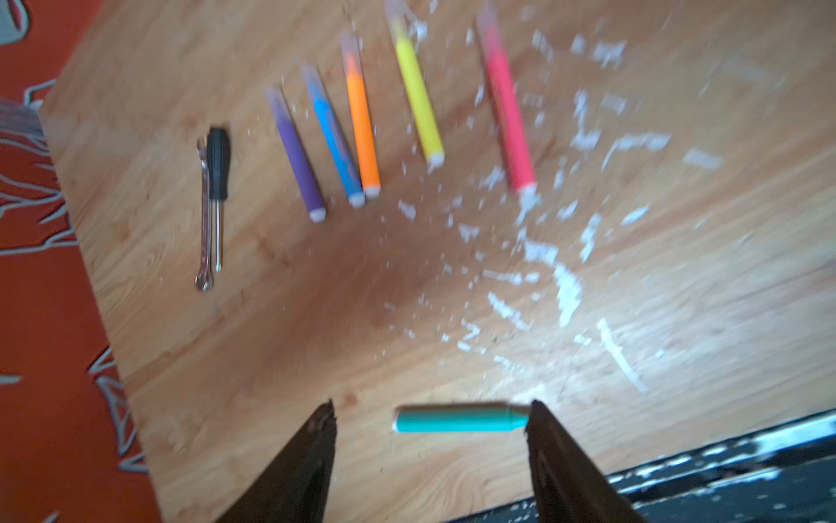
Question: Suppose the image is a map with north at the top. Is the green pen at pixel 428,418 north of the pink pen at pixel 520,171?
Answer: no

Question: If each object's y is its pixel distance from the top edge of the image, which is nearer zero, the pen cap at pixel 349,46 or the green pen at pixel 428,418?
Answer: the pen cap

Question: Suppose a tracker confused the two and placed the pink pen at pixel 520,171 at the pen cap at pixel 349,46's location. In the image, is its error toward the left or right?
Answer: left

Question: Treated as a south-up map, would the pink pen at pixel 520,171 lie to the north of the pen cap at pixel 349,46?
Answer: yes

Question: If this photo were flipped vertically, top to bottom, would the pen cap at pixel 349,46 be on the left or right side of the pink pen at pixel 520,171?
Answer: left

